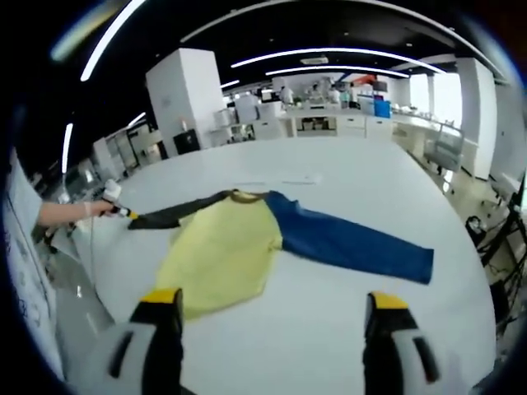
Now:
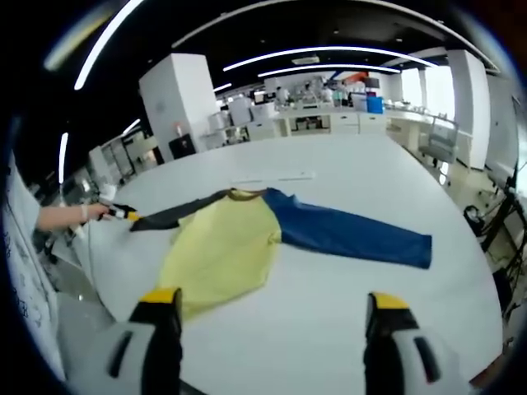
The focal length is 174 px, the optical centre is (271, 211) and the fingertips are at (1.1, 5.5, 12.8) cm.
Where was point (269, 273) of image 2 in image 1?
[268, 281]
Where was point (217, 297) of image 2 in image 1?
[213, 303]
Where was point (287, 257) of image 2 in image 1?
[287, 266]
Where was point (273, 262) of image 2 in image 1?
[273, 269]
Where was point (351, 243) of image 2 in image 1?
[352, 254]
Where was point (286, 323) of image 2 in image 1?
[282, 332]
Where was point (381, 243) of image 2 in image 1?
[382, 255]
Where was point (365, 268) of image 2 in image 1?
[365, 281]
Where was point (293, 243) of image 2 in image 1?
[294, 250]
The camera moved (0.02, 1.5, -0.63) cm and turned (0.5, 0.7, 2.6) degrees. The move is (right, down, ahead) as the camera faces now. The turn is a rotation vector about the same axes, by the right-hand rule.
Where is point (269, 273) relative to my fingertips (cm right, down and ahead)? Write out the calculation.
In image 1: (268, 281)
Lens distortion: too large to triangulate
Depth by eye ≈ 27.9 cm
Right of the camera ≈ -0.3 cm
Down from the camera ≈ 10.4 cm
From the fingertips = (right, down, depth) - fingertips = (-0.3, 10.4, 27.9) - (1.1, 5.5, 12.8) = (-1.4, 4.9, 15.1) cm
Would closing now pinch that exact spot? no
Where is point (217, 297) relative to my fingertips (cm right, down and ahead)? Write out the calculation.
In image 1: (213, 303)
Lens distortion: too large to triangulate
Depth by eye ≈ 25.7 cm
Right of the camera ≈ -9.2 cm
Down from the camera ≈ 14.4 cm
From the fingertips = (right, down, depth) - fingertips = (-9.2, 14.4, 25.7) - (1.1, 5.5, 12.8) = (-10.3, 8.9, 12.9) cm
Would closing now pinch that exact spot? no
